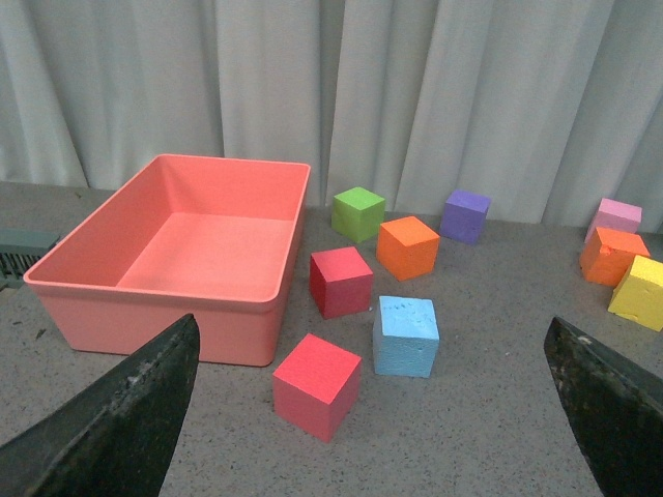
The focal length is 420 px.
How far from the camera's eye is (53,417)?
65 mm

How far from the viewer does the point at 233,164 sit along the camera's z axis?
634 mm

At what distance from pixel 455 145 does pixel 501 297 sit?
257 mm

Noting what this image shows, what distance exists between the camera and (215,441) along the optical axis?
36.1 cm

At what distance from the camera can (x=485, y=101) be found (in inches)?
25.25

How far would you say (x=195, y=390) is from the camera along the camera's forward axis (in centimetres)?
40.3

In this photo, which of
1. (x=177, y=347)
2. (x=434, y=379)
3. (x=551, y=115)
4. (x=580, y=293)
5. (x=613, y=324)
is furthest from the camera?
(x=551, y=115)

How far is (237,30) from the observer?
58.5 centimetres

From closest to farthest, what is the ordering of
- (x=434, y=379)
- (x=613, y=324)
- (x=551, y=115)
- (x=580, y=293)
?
(x=434, y=379) < (x=613, y=324) < (x=580, y=293) < (x=551, y=115)

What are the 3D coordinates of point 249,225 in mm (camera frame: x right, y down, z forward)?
(-132, -47, 666)

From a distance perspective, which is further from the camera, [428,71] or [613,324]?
[428,71]

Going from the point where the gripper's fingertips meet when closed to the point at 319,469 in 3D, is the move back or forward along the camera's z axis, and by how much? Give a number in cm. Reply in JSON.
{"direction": "forward", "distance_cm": 24.5}

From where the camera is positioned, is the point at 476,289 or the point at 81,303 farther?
the point at 476,289

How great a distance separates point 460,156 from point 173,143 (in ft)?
1.553

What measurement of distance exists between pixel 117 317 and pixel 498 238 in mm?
577

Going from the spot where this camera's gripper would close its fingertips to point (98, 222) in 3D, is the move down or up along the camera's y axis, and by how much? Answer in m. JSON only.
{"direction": "up", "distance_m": 0.056}

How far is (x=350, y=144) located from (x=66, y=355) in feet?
1.585

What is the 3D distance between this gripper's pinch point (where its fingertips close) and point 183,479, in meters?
0.310

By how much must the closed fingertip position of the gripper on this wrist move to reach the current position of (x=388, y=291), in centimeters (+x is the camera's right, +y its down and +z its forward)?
(6.8, 3.1, 45.5)

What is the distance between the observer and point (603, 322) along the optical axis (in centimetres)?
52.9

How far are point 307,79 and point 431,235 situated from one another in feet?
0.981

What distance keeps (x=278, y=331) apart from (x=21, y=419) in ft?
0.793

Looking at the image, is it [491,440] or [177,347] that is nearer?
[177,347]

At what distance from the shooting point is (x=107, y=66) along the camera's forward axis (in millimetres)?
642

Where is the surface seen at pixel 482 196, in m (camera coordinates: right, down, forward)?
(0.242, -0.094, 0.661)

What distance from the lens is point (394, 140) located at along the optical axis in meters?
0.684

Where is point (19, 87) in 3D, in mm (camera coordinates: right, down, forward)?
(-489, -262, 642)
